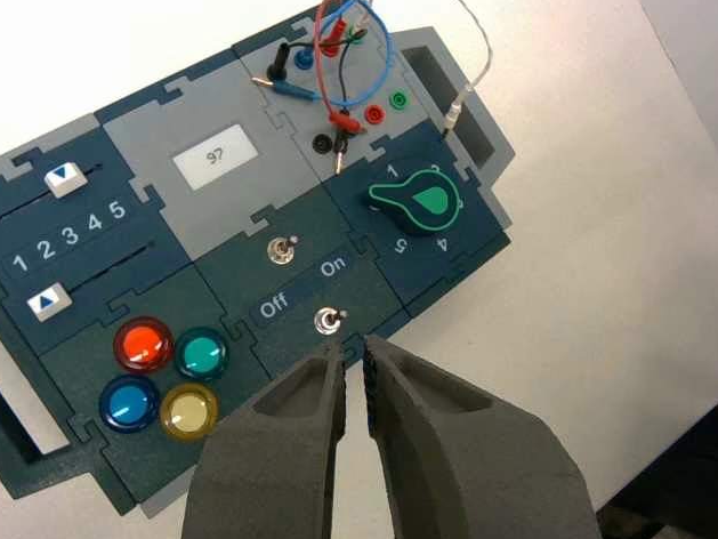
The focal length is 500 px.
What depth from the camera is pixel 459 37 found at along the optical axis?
493mm

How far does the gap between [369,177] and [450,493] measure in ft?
0.942

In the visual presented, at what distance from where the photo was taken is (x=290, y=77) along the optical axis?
0.338 m

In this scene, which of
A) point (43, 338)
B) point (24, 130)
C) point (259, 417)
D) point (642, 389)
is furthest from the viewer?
point (642, 389)

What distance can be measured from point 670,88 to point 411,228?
433 mm

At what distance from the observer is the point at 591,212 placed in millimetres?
508

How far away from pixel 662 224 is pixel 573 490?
0.552m

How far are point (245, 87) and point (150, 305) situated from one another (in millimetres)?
157

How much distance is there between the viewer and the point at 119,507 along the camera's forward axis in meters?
0.265

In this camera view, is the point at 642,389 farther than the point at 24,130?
Yes

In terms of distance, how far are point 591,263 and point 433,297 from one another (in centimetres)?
23.0

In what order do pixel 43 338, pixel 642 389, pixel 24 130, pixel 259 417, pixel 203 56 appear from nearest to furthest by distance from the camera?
pixel 259 417 < pixel 43 338 < pixel 24 130 < pixel 203 56 < pixel 642 389

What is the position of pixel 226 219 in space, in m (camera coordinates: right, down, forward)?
(-0.084, -0.032, 0.309)

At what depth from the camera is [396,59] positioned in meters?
0.367

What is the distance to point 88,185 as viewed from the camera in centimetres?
28.3

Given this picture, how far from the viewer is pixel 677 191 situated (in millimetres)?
554

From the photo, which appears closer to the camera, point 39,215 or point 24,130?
point 39,215

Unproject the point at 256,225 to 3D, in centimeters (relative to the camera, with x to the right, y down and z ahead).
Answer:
(-6.6, -2.8, 31.5)

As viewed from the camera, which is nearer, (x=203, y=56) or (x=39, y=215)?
(x=39, y=215)

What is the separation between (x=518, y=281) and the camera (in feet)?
1.530

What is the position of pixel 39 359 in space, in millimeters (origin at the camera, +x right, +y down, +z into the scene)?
(-178, 50, 261)

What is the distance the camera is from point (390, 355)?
0.398ft

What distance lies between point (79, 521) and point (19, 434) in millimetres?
82
